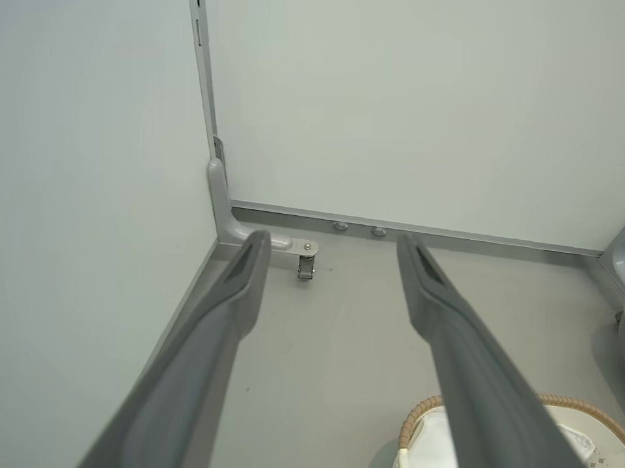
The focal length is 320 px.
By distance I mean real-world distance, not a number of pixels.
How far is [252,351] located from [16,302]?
36.1cm

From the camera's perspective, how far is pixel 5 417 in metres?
0.235

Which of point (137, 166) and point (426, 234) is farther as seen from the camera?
point (426, 234)

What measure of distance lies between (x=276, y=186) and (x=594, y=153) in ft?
2.048

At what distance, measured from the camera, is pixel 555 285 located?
2.351ft

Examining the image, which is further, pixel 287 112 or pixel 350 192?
pixel 350 192

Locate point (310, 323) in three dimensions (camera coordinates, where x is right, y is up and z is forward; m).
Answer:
(-0.002, -0.163, 0.590)

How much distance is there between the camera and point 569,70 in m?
0.486

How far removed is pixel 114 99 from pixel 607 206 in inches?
34.68

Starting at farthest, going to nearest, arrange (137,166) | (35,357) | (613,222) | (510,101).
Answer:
(613,222)
(510,101)
(137,166)
(35,357)

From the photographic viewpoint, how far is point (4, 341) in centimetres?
22.8

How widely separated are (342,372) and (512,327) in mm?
359

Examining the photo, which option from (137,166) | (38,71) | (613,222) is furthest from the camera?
(613,222)

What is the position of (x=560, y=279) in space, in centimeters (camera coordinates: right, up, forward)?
(58.4, -10.9, 72.7)

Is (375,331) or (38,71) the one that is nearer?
(38,71)

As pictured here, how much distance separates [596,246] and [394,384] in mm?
600

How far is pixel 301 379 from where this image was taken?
1.687ft

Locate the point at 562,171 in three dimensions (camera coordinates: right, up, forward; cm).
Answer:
(49.3, 12.4, 60.1)

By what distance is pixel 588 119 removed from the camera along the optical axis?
53.2 centimetres

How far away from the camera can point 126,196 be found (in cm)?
33.9

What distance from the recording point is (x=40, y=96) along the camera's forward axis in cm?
22.1

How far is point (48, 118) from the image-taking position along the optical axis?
23.1 centimetres

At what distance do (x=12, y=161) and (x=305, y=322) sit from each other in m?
0.474
